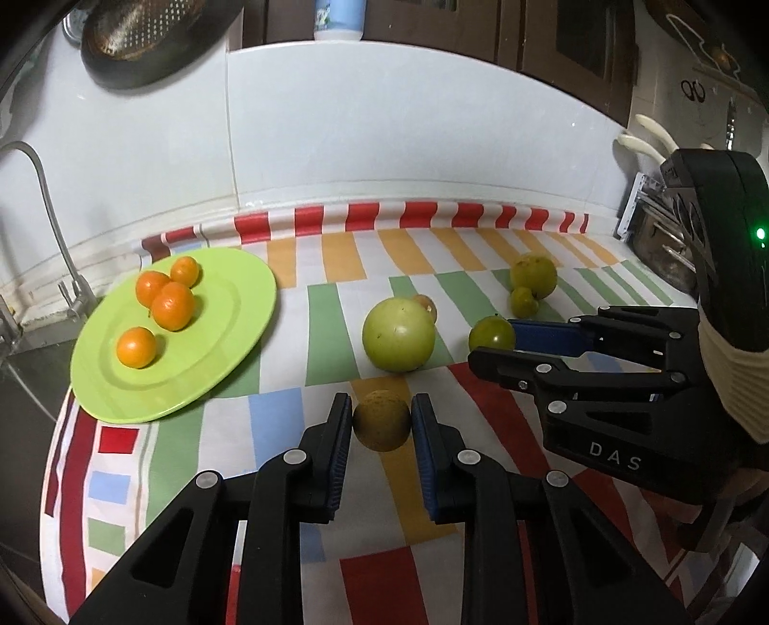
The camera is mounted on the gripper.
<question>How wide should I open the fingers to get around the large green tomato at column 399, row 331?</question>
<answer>0.047 metres</answer>
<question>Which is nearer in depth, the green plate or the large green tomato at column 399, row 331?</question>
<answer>the large green tomato</answer>
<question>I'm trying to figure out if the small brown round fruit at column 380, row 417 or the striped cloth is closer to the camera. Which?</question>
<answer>the small brown round fruit</answer>
